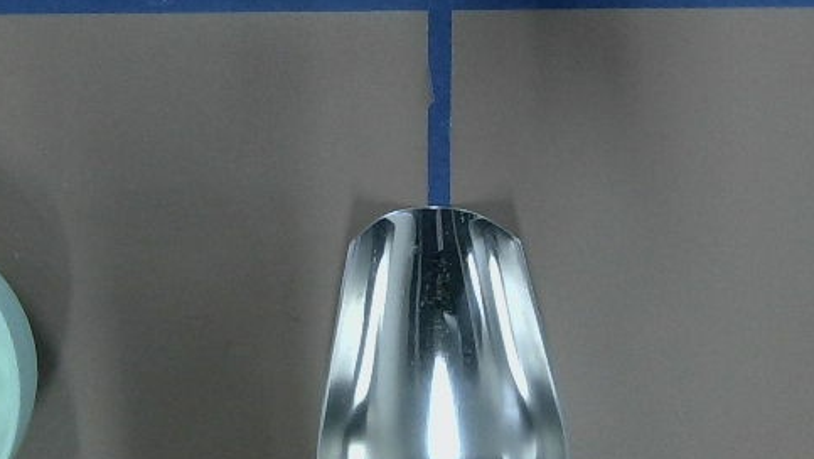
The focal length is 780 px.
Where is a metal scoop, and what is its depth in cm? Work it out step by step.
Location: (442, 449)
Opposite edges: (324, 410), (560, 410)
Apparent size = 560 - 324 = 236 px
Real size ≈ 9.7 cm
Distance = focal length * real size / apparent size = 780 * 9.7 / 236 = 32.1 cm
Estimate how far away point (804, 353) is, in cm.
33.6
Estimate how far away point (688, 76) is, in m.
0.332
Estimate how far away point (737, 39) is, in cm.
33.0
